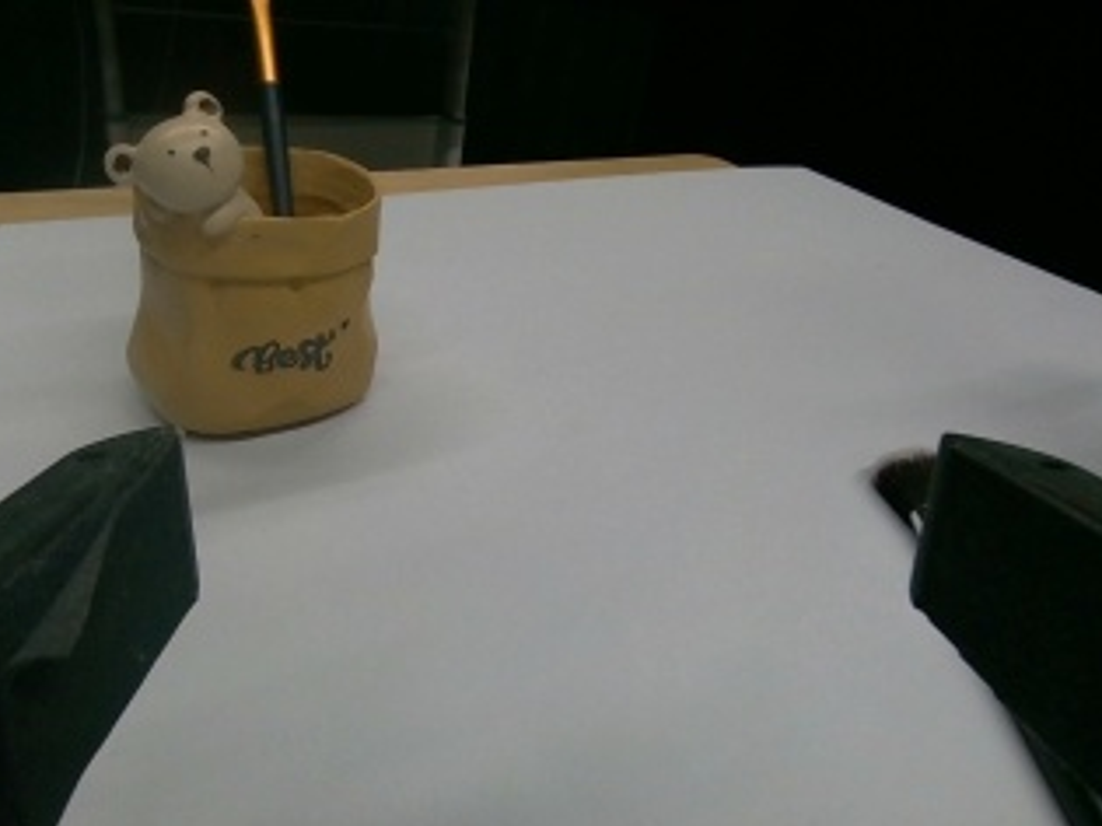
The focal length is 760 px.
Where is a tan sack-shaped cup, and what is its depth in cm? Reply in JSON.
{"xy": [257, 316], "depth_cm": 23.0}
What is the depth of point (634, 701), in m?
0.192
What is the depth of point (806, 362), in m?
0.357
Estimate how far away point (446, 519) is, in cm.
23.7
